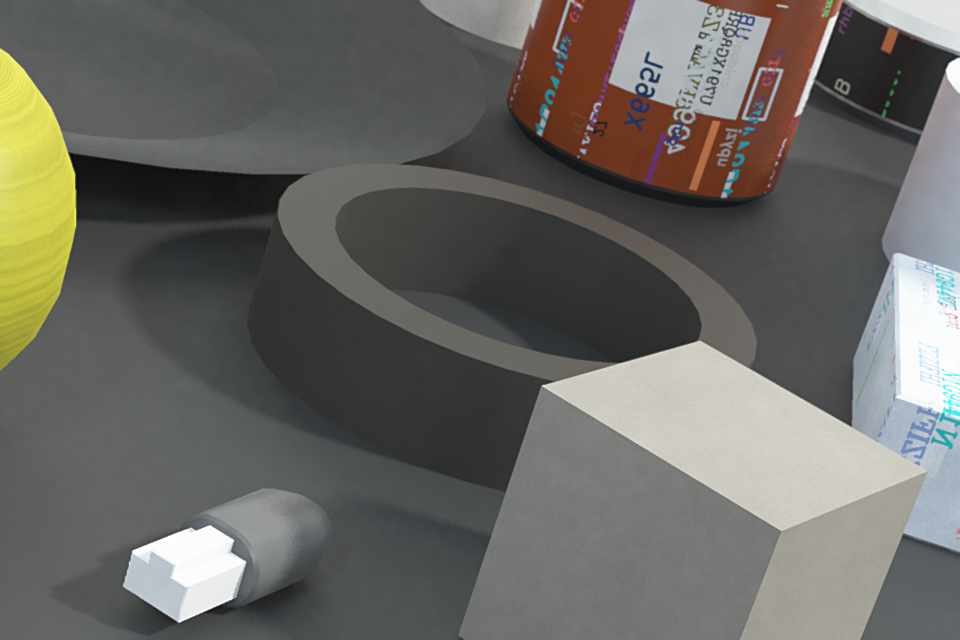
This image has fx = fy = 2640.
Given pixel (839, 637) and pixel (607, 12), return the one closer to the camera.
pixel (839, 637)
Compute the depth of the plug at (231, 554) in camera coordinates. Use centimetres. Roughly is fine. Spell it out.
forty-two centimetres
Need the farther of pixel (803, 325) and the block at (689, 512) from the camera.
pixel (803, 325)
